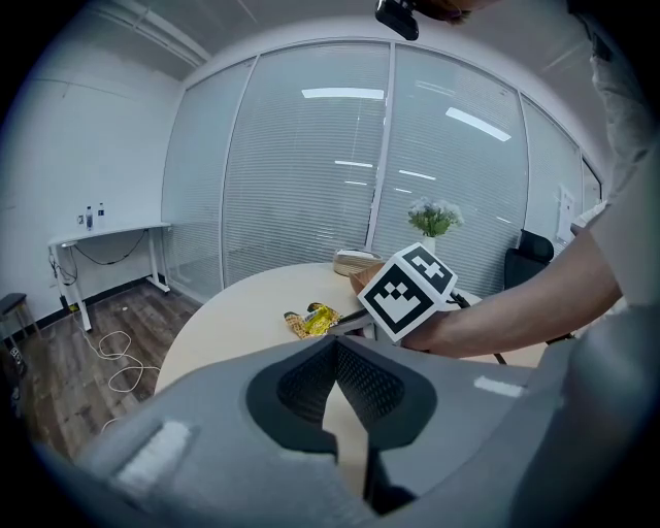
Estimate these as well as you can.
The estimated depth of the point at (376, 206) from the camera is 819 millimetres.
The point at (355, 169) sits 805 millimetres from the camera.
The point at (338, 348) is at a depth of 97 millimetres.
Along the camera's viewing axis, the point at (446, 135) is 640 millimetres out.
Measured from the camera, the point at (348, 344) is 94 millimetres away.
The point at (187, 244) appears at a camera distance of 1150 millimetres.
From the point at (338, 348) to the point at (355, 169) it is 923 millimetres.
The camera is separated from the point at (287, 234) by 961 millimetres.
